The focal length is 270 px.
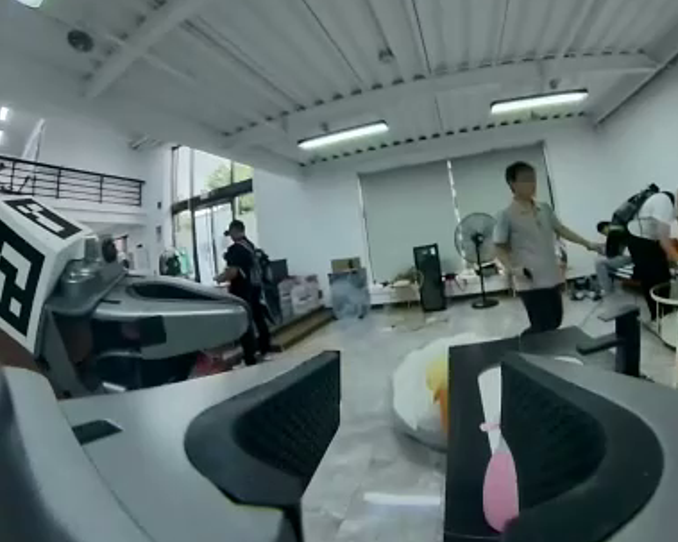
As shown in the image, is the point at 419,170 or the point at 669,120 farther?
the point at 419,170

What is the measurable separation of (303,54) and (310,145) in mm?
1337

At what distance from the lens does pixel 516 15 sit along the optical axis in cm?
124.9

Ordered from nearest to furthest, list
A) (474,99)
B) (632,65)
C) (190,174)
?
(632,65) < (474,99) < (190,174)

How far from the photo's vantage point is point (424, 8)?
54.69 inches

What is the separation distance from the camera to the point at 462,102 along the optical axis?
113.20 inches

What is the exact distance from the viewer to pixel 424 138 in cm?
416.7

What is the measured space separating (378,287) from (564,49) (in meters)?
4.477

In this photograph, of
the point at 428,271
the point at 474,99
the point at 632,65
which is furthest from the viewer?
the point at 428,271

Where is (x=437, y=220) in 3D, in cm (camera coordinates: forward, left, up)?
(441.5, -168.3, 85.0)

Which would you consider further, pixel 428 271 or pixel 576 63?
pixel 428 271

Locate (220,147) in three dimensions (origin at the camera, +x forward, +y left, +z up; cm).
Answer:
(358.2, 172.4, 162.0)

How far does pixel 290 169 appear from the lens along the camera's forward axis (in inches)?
196.36

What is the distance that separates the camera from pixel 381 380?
7.967ft

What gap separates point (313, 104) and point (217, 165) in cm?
438.3

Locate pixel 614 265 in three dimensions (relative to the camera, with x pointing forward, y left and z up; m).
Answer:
(2.391, -3.550, -0.113)

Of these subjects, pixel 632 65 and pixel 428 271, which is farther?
pixel 428 271

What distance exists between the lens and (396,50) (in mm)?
1947

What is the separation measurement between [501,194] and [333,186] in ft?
10.266

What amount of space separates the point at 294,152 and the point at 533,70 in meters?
3.942

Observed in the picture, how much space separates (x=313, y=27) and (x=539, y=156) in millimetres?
4108

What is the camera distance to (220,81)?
2.349m

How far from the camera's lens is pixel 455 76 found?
2.186 metres
